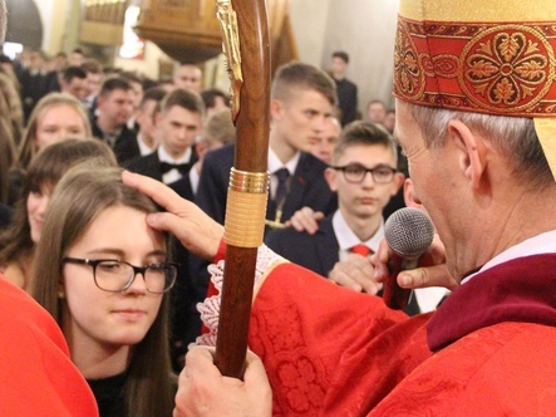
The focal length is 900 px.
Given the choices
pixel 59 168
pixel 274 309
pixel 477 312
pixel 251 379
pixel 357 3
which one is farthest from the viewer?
pixel 357 3

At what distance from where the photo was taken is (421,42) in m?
1.66

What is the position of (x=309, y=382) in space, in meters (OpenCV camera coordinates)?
(0.07, 0.40, 2.05)

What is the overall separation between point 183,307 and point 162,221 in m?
1.31

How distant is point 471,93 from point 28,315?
0.83 metres

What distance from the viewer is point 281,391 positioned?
6.81ft

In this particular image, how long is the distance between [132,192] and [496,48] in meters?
1.32

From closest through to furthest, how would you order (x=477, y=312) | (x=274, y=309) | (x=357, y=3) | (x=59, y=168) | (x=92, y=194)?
(x=477, y=312) → (x=274, y=309) → (x=92, y=194) → (x=59, y=168) → (x=357, y=3)

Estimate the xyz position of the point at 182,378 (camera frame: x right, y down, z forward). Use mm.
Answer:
(-191, 341, 1802)

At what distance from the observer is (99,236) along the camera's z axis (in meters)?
2.56

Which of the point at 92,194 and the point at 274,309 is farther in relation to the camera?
the point at 92,194

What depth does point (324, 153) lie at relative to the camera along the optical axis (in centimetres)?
623

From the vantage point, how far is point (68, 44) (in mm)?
26822

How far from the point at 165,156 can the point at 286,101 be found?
138cm

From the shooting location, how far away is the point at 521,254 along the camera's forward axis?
1551mm

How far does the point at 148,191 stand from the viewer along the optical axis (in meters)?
2.41

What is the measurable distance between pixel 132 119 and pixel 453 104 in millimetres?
7860

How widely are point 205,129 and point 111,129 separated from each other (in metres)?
1.90

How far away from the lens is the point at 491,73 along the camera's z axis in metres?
1.54

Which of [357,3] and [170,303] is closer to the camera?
[170,303]

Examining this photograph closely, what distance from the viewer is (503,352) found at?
1.40m

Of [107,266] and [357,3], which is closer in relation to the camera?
[107,266]

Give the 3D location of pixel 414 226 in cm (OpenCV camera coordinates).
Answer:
(31, 4, 207)
